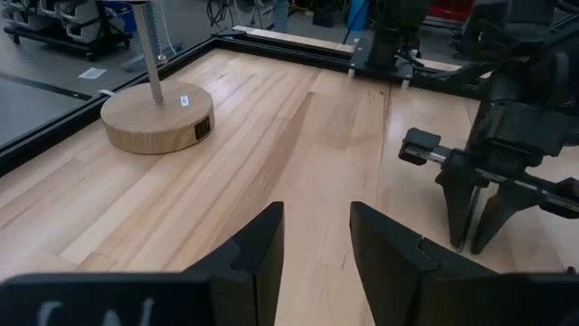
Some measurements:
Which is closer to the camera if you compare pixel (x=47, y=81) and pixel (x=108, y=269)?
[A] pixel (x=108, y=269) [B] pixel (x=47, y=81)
[A] pixel (x=108, y=269)
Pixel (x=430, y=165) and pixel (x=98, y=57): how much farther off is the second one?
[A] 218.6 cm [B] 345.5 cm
[A] 218.6 cm
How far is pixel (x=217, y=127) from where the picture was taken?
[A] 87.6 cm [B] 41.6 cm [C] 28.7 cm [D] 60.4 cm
[B] 41.6 cm
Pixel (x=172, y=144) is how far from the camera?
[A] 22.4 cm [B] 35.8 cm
[B] 35.8 cm
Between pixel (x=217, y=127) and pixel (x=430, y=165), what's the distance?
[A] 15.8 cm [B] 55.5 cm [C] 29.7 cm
[C] 29.7 cm
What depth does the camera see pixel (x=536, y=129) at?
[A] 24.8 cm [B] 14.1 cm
[A] 24.8 cm
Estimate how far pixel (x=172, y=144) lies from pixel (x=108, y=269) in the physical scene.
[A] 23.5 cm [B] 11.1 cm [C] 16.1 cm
[C] 16.1 cm
